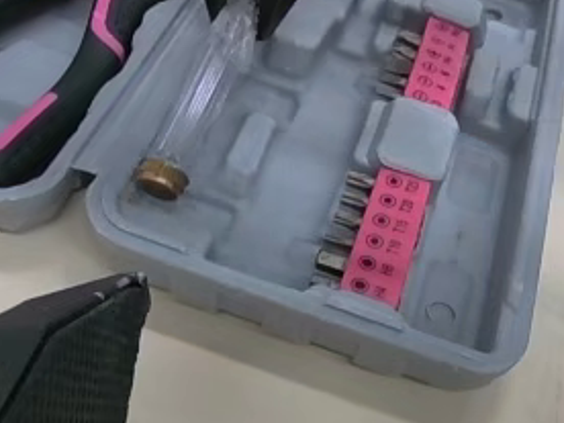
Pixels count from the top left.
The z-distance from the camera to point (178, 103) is 9 in.
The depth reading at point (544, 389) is 8 in.
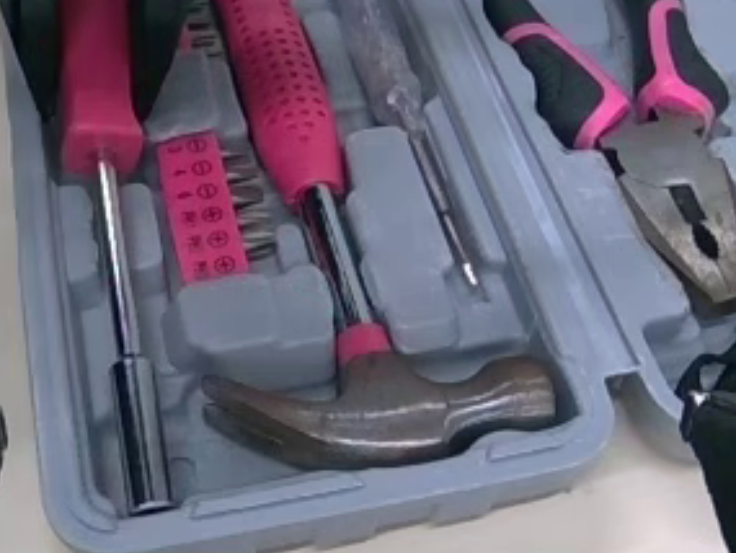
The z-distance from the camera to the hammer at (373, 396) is 9 in.
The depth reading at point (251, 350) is 9 in.
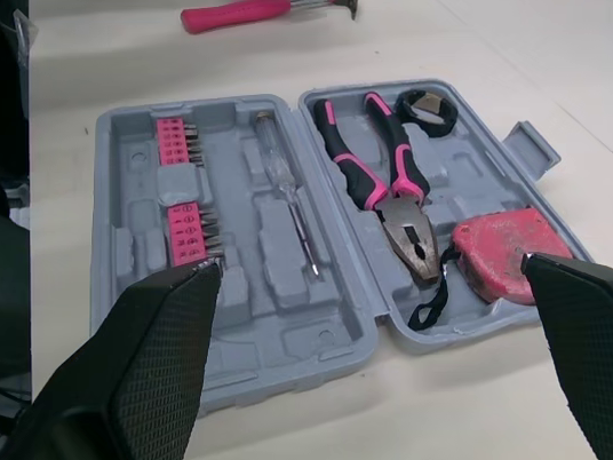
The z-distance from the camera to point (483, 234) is 9 in.
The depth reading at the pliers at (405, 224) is 10 in.
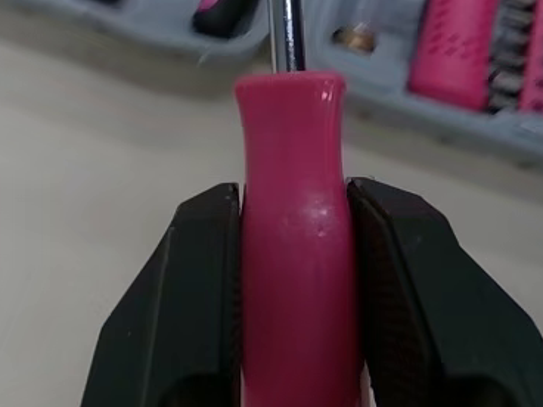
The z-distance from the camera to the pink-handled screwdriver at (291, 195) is 3 in.
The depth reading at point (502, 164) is 7 in.
